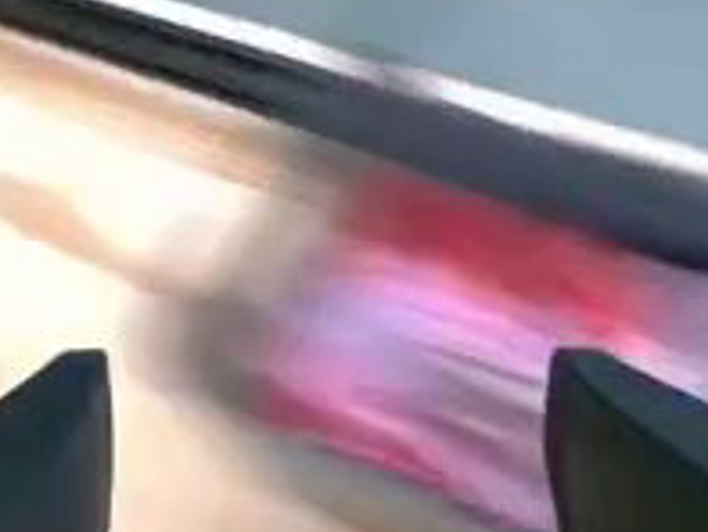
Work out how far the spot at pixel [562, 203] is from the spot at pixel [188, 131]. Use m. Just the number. 0.18
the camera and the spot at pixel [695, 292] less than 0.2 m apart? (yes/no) no
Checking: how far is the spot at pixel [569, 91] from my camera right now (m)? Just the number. 1.61
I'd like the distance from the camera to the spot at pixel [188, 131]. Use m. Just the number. 0.51
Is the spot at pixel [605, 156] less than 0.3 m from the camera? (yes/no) no
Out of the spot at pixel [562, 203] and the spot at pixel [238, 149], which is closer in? spot at pixel [562, 203]
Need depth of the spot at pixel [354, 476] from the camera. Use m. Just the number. 0.37
